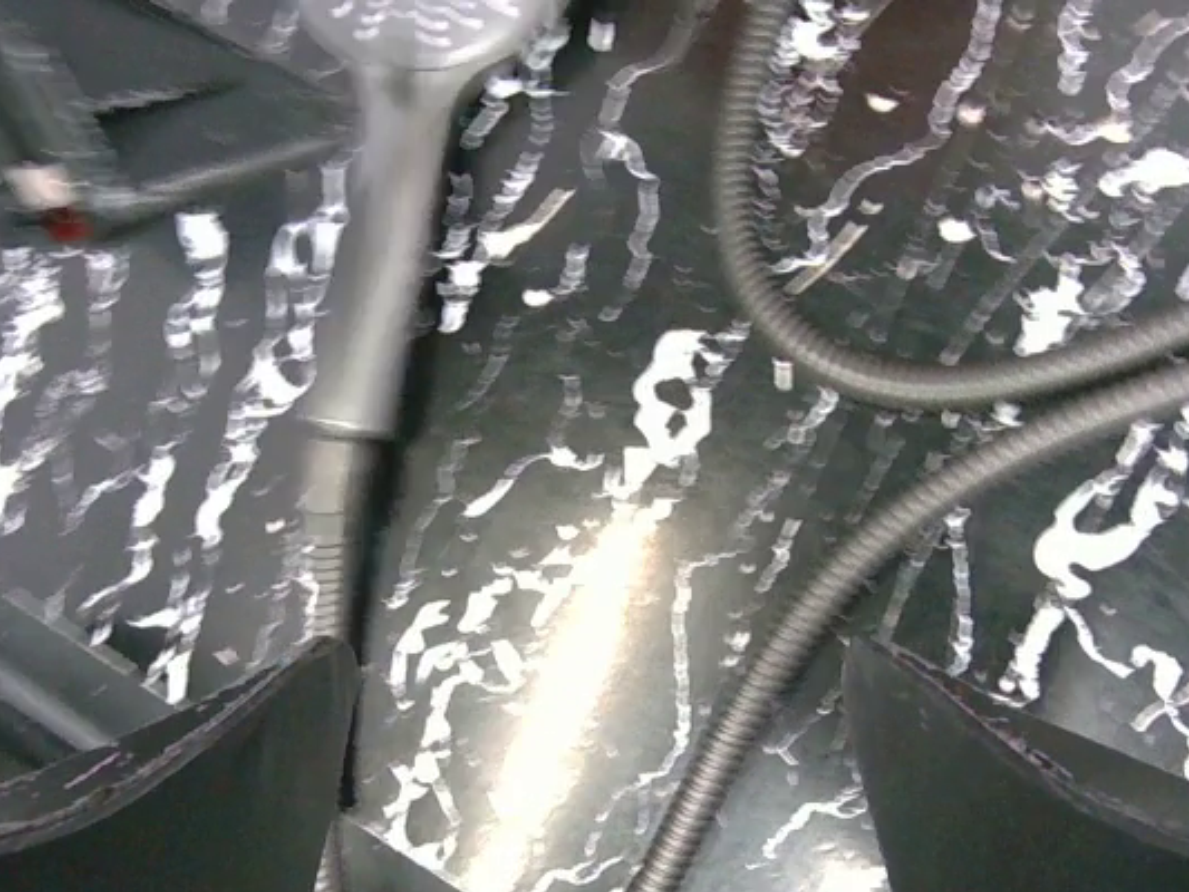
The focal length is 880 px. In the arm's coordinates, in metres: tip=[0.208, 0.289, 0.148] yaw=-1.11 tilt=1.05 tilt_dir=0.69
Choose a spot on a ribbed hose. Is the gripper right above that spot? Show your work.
Ribbed hose: pixel (893, 384)
Going straight down, the gripper lands at: (754, 661)
Offset right in the picture: about 0.046 m
Offset up in the picture: about 0.079 m
Picture right, in the arm's axes = (cos(yaw), sin(yaw)) = (cos(-1.11), sin(-1.11)) = (0.445, -0.896)
Picture up, in the arm's axes = (-sin(yaw), cos(yaw)) = (0.896, 0.445)
Move = offset right * picture right + offset up * picture up = 0.046 * (0.445, -0.896) + 0.079 * (0.896, 0.445) = (0.091, -0.006) m
Goal = tip + move = (0.208, 0.289) + (0.091, -0.006) = (0.299, 0.283) m
Length of the move = sqrt(0.091^2 + (-0.006)^2) = 0.091 m
Lined up (within 0.02 m)? 0.091 >= 0.02, so no
